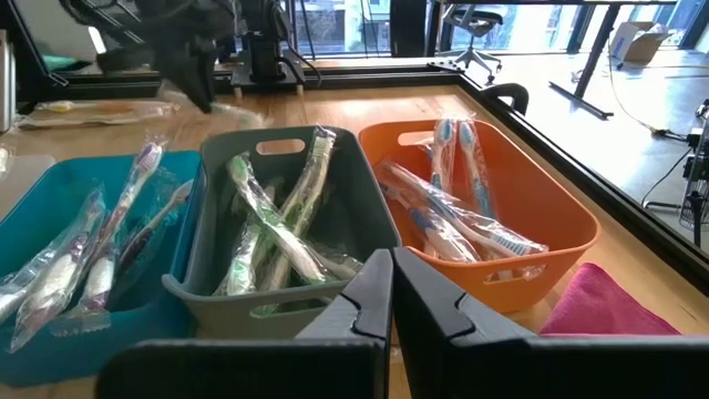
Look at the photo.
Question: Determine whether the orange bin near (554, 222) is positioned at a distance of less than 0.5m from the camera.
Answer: Yes.

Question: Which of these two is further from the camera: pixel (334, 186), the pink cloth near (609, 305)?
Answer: Pixel (334, 186) is further.

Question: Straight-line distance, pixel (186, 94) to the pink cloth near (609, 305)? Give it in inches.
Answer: It comes to 19.4in.

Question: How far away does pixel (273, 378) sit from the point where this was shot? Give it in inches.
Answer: It's about 1.3in away.

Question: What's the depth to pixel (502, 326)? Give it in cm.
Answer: Estimated at 6.1cm.

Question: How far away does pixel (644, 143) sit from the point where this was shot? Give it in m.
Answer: I'd say 2.430m.

